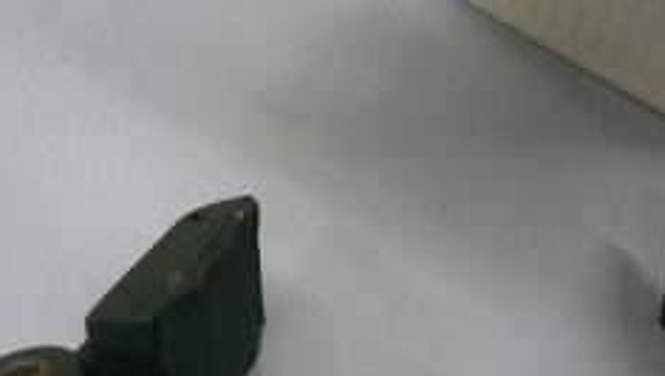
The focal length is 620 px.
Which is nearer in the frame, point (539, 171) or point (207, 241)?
point (207, 241)

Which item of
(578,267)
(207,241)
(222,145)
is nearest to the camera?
(207,241)

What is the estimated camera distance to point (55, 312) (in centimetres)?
11.3

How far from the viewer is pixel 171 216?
120mm

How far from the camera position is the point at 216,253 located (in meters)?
0.078

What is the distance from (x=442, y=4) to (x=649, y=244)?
70 mm

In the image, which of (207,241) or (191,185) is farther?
(191,185)

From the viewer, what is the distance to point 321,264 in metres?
0.111

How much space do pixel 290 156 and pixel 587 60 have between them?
0.063 m

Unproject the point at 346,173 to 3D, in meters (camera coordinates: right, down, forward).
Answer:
(0.003, -0.003, 0.120)

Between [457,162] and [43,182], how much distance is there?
0.263 feet

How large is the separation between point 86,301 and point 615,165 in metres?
0.100

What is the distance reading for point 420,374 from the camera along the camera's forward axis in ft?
0.325

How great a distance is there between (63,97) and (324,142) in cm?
5.7

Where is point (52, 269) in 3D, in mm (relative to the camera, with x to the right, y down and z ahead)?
(-50, 15, 117)

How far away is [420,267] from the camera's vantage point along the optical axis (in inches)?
4.26

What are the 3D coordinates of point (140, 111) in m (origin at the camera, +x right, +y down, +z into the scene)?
(-0.039, -0.016, 0.133)

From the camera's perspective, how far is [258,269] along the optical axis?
91mm

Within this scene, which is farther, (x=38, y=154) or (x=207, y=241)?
(x=38, y=154)

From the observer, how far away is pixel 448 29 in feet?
0.442

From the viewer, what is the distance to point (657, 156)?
0.113 m

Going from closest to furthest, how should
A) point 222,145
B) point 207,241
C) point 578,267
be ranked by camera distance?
point 207,241 → point 578,267 → point 222,145
